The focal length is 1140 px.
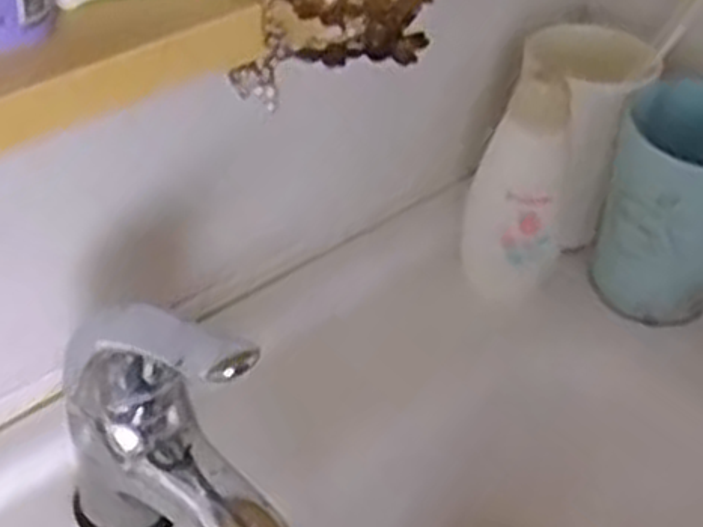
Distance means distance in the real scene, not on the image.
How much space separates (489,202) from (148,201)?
7.68 inches

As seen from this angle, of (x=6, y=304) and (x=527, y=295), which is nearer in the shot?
(x=6, y=304)

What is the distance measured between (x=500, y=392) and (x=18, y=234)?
11.36 inches

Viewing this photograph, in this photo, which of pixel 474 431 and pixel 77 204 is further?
pixel 474 431

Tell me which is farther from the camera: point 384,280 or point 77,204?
point 384,280

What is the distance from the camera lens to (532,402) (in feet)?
2.133

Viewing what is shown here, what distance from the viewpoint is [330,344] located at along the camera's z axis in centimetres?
66.8

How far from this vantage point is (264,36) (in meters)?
0.354

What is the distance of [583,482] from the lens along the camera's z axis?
2.136 feet

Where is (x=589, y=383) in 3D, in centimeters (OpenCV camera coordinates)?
(13.3, 6.7, 64.5)

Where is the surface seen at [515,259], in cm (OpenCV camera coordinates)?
(9.3, -0.2, 65.4)

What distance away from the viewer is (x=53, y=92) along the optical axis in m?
0.309

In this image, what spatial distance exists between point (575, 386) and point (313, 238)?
0.168 m

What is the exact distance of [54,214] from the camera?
1.724 ft

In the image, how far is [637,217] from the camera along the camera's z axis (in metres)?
0.637

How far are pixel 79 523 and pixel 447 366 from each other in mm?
231

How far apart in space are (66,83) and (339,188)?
13.83 inches

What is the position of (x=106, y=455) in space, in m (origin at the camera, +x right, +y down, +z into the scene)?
(-0.104, 0.081, 0.478)

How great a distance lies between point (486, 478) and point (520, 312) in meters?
0.098

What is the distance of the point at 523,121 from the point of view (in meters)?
0.615

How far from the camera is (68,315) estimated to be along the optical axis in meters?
0.548
